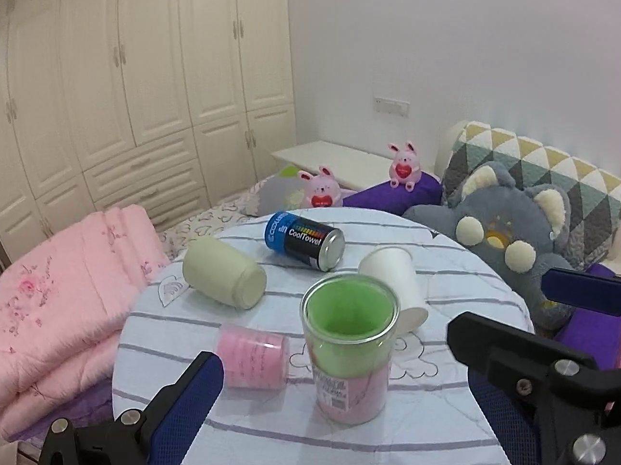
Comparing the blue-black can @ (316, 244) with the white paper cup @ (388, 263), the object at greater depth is the blue-black can.
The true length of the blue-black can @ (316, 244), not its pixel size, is 0.121 m.
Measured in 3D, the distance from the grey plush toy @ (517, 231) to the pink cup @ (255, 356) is 0.778 m.
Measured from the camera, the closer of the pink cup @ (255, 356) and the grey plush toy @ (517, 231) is the pink cup.
